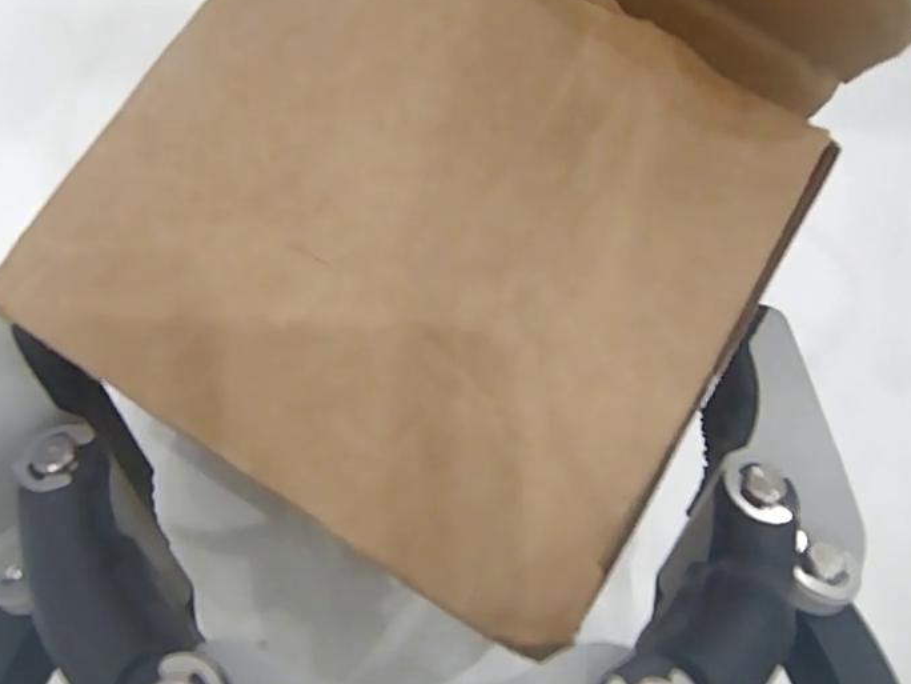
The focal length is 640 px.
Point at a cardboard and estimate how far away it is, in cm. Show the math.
Location: (428, 232)
Opposite edges: (204, 6), (736, 331)
Size in pixels = √((736 − 204)² + (331 − 6)²) = 623 px
Physical size ≈ 9.1 cm
Depth = focal length × physical size / size in pixels = 640 × 9.1 / 623 = 9.3 cm
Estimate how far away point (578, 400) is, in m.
0.09
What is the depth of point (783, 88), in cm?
9.5
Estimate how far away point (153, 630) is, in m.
0.07
